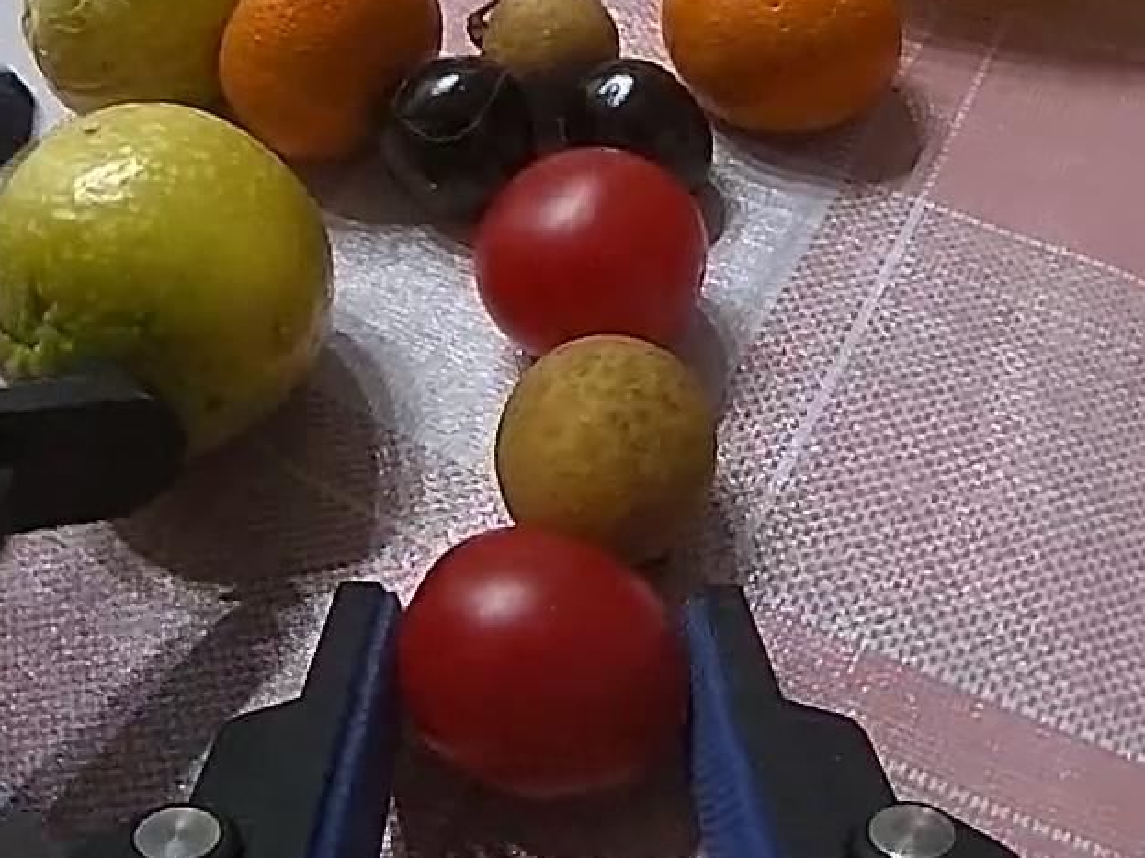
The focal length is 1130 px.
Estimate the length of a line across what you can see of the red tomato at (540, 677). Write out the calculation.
Physical size ≈ 2.4 cm
Opposite edges: (500, 788), (588, 546)
Apparent size = √((588 - 500)² + (788 - 546)²) = 258 px
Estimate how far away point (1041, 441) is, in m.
0.141
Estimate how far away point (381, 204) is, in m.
0.183
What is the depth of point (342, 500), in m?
0.149
